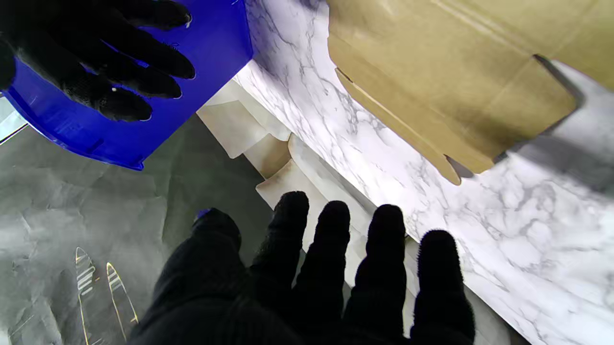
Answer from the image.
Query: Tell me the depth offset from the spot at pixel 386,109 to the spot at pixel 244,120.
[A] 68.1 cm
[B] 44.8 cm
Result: [A] 68.1 cm
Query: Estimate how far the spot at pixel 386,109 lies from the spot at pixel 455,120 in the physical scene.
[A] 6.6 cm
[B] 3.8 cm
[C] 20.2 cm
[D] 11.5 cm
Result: [A] 6.6 cm
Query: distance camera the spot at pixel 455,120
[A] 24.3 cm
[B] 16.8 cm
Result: [B] 16.8 cm
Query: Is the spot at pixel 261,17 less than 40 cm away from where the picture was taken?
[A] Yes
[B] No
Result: [A] Yes
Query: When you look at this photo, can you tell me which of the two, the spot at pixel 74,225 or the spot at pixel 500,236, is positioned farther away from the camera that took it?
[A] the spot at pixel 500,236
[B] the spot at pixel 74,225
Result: [B] the spot at pixel 74,225
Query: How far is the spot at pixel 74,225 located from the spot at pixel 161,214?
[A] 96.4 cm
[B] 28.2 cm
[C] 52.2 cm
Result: [B] 28.2 cm
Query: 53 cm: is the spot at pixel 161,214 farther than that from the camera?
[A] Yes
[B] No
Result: [A] Yes
